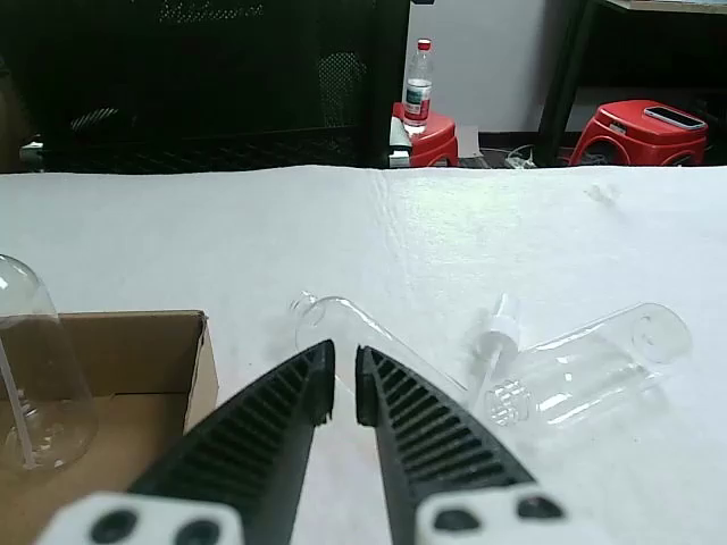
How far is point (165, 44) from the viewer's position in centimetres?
59.5

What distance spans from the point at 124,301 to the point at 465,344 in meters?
0.209

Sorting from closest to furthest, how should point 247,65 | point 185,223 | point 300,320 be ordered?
point 300,320 → point 185,223 → point 247,65

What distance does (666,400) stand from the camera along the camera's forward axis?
0.273m

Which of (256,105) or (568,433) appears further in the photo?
(256,105)

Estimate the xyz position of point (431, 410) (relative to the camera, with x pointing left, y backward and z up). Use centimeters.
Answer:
(-1.2, -10.8, -2.9)

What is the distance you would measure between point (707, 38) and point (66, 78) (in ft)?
6.235

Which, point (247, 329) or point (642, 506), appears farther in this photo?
point (247, 329)

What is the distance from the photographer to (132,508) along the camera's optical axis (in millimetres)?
72

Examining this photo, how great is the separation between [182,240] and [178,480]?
31.1 cm

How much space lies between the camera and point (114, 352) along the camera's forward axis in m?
0.235

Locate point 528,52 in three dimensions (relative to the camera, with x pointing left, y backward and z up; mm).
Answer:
(-562, -1872, 802)

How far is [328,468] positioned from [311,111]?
1.668ft

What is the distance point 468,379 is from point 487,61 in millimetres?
1825

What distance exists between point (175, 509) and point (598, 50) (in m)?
1.991

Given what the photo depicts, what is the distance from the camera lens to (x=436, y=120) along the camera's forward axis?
137.5 centimetres

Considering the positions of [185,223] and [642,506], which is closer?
[642,506]

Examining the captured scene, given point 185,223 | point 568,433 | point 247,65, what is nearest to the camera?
point 568,433

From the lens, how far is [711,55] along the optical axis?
5.664 ft

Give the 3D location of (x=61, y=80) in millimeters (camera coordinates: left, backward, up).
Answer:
(370, -607, 229)

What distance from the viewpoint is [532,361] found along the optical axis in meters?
0.290

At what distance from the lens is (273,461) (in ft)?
0.301

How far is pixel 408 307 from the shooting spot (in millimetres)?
323
